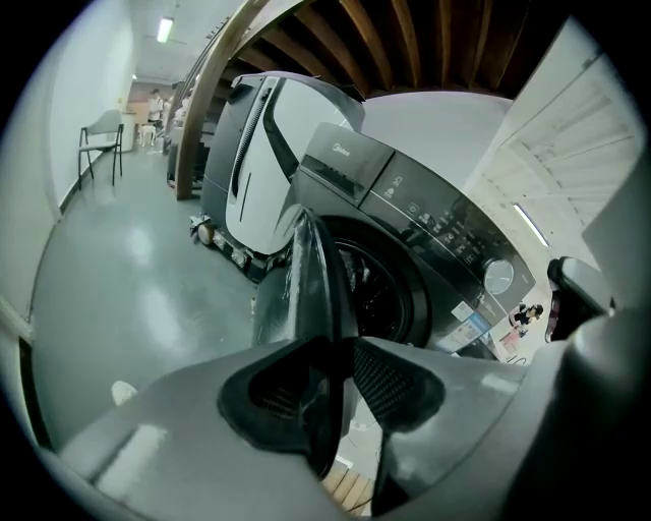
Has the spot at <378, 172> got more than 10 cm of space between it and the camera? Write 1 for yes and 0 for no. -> 1
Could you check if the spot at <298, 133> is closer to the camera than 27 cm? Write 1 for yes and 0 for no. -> 0
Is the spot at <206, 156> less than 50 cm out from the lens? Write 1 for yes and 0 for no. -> 0
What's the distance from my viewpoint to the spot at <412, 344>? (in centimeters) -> 30.8
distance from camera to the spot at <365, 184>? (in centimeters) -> 26.8
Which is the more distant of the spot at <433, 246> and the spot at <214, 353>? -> spot at <214, 353>
